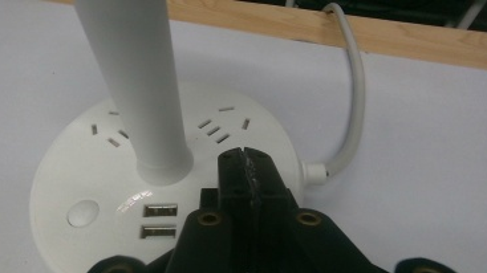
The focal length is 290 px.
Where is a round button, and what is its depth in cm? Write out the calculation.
Location: (84, 214)
Edge pixels: (69, 223), (96, 203)
Span in pixels = √((96 - 69)² + (223 - 203)²) = 34 px
Real span ≈ 1.3 cm
Distance = focal length · real span / span in pixels = 290 · 1.3 / 34 = 11.1 cm
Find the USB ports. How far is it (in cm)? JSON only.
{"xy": [159, 211], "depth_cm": 11.2}
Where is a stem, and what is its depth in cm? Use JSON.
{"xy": [137, 85], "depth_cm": 8.4}
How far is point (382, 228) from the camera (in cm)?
13.7
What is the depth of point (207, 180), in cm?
12.0
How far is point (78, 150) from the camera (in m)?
0.13
